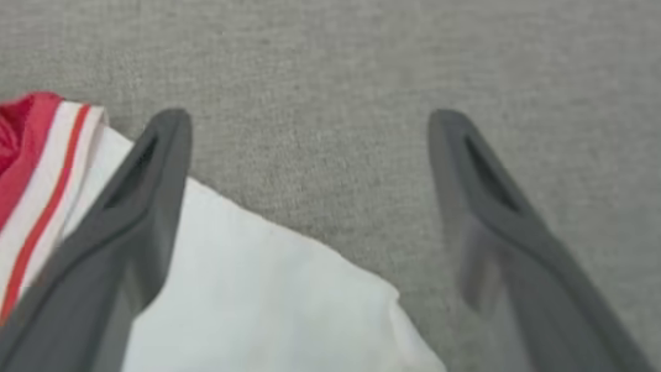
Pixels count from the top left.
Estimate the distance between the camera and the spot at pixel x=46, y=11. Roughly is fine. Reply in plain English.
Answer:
214 mm, roughly.
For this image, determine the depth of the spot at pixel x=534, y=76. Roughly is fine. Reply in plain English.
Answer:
Close to 199 mm.
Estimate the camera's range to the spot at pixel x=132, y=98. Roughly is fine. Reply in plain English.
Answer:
Depth: 199 mm.
